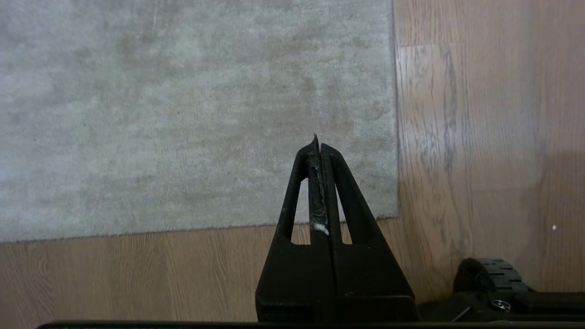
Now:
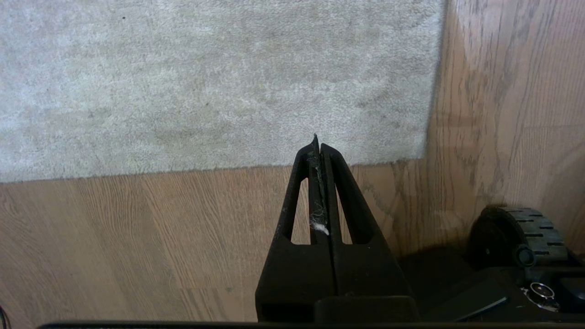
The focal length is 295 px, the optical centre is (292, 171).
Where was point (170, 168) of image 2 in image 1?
[191, 226]
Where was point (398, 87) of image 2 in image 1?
[370, 159]
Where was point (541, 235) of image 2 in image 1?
[502, 273]
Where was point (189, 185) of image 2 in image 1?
[205, 241]
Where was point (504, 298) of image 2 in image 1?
[468, 307]
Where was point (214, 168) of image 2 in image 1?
[228, 226]
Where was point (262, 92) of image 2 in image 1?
[270, 164]
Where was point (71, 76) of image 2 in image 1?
[131, 151]
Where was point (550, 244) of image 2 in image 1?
[511, 281]
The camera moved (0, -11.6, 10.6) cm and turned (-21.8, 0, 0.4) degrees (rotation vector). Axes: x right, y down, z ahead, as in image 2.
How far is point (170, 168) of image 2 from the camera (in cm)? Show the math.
In image 1: (191, 226)
Lens distortion: small
Without the rotation = (191, 226) rotated by (21.8, 0, -0.4) degrees = (191, 113)
Parallax in y = 113 - 168 = -55 px
Pixels from centre = 113 - 171 = -58 px
Depth = (focal length * move down - pixels from centre * move ahead) / parallax = (295 * (-11.6) - (-58) * 10.6) / (-55) = (-3422 - (-614.8)) / (-55) = -2807.2 / (-55) = 51.0 cm
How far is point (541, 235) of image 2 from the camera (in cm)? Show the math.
In image 1: (502, 273)
Lens distortion: small
Without the rotation = (502, 273) rotated by (21.8, 0, -0.4) degrees = (491, 156)
Parallax in y = 156 - 235 = -79 px
Pixels from centre = 156 - 171 = -15 px
Depth = (focal length * move down - pixels from centre * move ahead) / parallax = (295 * (-11.6) - (-15) * 10.6) / (-79) = (-3422 - (-159)) / (-79) = -3263 / (-79) = 41.3 cm
